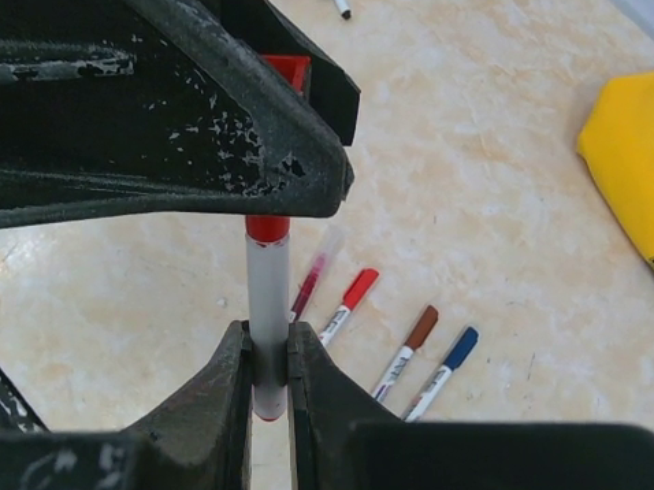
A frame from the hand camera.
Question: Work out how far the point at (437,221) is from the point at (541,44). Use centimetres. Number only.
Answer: 23.8

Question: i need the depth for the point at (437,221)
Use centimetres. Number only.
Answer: 49.8

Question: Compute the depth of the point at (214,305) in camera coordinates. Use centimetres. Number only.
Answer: 44.1

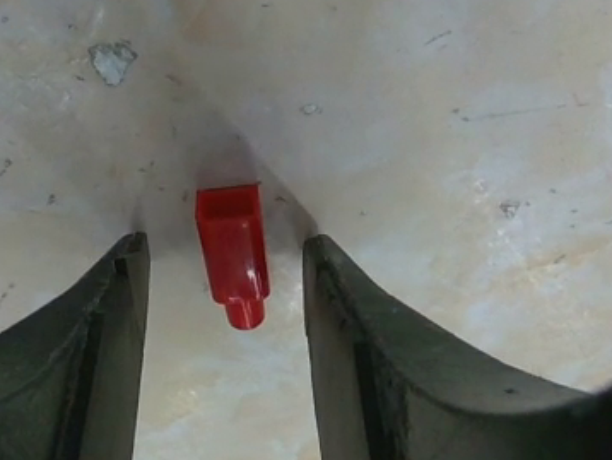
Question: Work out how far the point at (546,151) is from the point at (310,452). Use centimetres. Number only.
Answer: 11.4

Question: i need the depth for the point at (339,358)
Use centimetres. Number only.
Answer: 10.4

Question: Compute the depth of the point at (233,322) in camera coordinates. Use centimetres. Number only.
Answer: 15.8

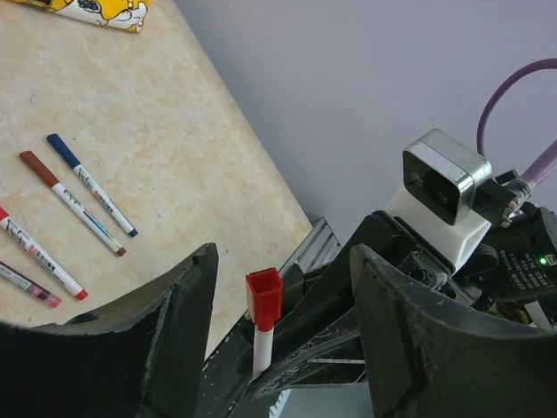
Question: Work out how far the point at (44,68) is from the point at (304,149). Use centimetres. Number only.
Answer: 49.2

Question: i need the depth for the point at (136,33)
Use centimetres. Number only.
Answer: 57.9

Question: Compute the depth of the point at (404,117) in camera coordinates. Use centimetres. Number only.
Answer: 67.1

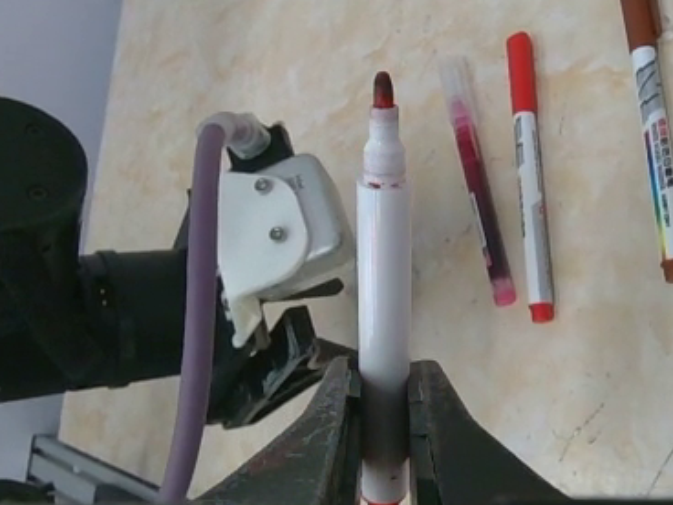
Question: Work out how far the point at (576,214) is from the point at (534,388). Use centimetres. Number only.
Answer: 7.9

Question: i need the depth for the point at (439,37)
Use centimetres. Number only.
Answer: 40.3

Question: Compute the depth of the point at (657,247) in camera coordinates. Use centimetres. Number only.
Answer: 27.6

